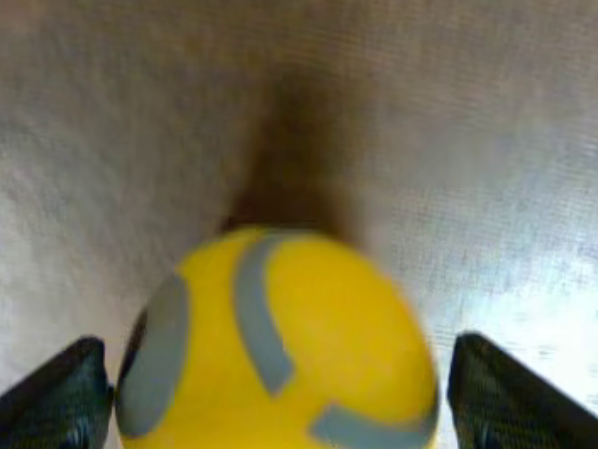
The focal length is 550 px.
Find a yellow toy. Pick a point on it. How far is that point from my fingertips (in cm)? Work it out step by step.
Where the fingertips would meet: pixel (279, 363), depth ≈ 9.5 cm
Yellow toy: pixel (276, 380), depth ≈ 8.2 cm
Ahead = object depth − fingertip depth = 8.2 − 9.5 = -1.3 cm
Right of the fingertips ≈ 0.0 cm
Down from the fingertips ≈ -0.2 cm
Total distance = √(ahead² + right² + down²) = √((-1.3)² + 0.0² + (-0.2)²) = 1.3 cm
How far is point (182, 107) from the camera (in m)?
0.115
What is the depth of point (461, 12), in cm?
10.7
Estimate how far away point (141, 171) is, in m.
0.121
